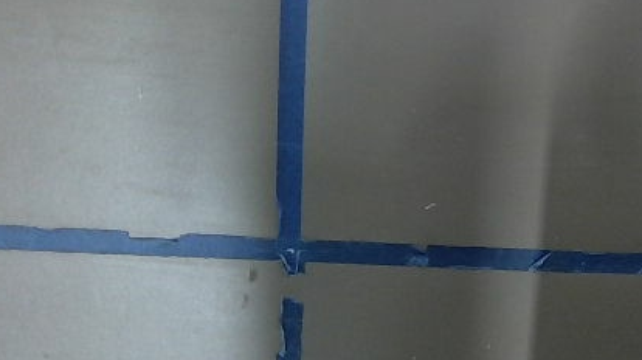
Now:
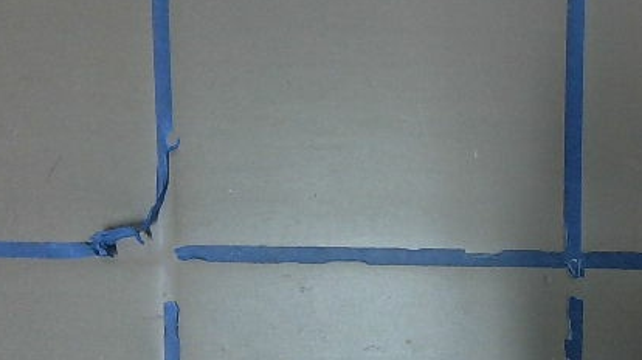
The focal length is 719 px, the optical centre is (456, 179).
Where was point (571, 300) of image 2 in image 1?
[285, 303]
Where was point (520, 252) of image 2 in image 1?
[211, 237]
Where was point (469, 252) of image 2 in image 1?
[133, 235]
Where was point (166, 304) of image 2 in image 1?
out of view
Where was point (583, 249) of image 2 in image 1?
[304, 236]
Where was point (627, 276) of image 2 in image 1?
[364, 274]
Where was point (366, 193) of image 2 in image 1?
out of view
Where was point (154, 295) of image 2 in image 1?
out of view
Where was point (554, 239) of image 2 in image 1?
[261, 223]
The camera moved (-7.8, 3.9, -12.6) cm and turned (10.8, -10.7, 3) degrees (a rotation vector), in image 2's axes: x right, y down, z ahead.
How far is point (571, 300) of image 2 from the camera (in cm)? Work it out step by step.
Match in image 1: (285, 303)
Lens distortion: small
Corrected for the turn = (285, 303) rotated by (-10.8, 10.7, -3) degrees = (428, 450)
Parallax in y = 450 - 300 = 150 px
Pixels from centre = 450 - 179 = 271 px
Depth = (focal length * move down - pixels from centre * move ahead) / parallax = (719 * 3.9 - 271 * (-12.6)) / 150 = (2804.1 - (-3414.6)) / 150 = 6218.7 / 150 = 41.5 cm
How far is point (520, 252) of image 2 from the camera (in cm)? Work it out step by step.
Match in image 1: (211, 237)
Lens distortion: small
Corrected for the turn = (211, 237) rotated by (-10.8, 10.7, -3) degrees = (355, 381)
Parallax in x = 355 - 520 = -165 px
Pixels from centre = 355 - 456 = -101 px
Depth = (focal length * move right - pixels from centre * move ahead) / parallax = (719 * (-7.8) - (-101) * (-12.6)) / (-165) = (-5608.2 - 1272.6) / (-165) = -6880.8 / (-165) = 41.7 cm
